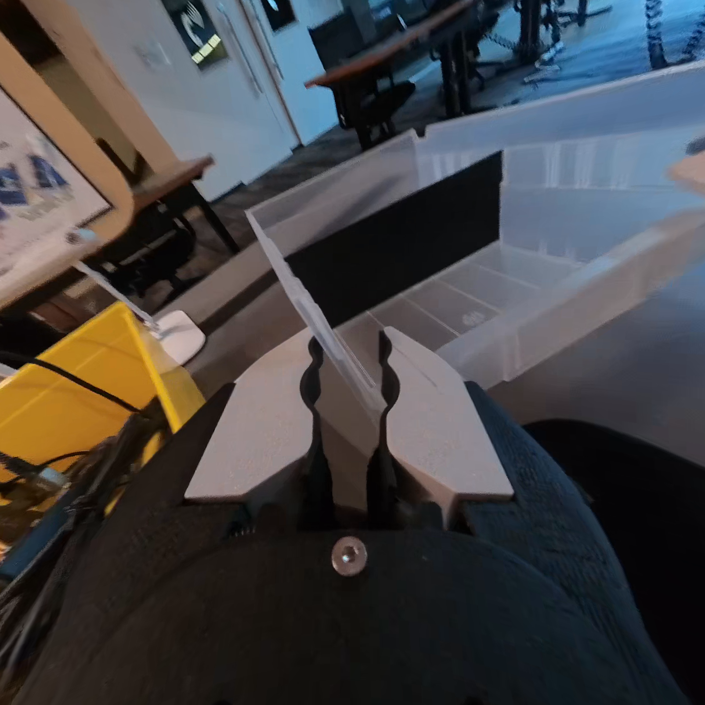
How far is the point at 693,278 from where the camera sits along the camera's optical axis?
0.207m

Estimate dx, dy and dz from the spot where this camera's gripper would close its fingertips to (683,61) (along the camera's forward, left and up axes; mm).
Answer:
(1584, -1934, 1687)

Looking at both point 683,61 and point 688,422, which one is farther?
point 683,61

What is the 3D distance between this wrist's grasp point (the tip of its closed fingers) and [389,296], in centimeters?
14.6

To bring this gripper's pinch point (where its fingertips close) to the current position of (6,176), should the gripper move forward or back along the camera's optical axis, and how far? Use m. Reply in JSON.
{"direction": "forward", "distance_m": 0.124}

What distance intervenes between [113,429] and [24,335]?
1.871 m

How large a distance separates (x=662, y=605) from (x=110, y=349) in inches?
16.32

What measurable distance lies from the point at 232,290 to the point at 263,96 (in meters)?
4.888

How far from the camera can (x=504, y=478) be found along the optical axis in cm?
6.5

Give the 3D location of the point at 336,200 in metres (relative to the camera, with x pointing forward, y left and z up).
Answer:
(0.330, 0.018, 0.170)

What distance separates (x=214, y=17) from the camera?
3367 millimetres

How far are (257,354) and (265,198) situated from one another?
12.030ft

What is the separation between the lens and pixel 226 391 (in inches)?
3.54

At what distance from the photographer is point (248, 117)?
3927mm

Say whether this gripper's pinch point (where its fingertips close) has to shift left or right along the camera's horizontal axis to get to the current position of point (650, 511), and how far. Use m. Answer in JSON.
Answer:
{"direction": "right", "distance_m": 0.127}

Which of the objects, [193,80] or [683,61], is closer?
[683,61]

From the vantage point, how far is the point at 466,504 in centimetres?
6.1

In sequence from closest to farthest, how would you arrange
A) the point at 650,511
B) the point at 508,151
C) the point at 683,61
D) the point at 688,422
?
1. the point at 650,511
2. the point at 688,422
3. the point at 508,151
4. the point at 683,61

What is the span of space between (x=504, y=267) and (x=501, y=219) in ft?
0.168

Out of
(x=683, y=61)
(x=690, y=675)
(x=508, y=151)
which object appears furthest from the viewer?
(x=683, y=61)

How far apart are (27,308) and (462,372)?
5.748 ft

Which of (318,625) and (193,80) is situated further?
(193,80)

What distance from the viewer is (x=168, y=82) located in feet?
10.990

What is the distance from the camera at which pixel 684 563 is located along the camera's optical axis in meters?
0.113

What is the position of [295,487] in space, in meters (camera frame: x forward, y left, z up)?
(0.070, 0.014, -0.032)

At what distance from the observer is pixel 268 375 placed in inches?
3.83

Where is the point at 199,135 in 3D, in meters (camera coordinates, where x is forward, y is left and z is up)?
(3.697, 1.907, 2.715)
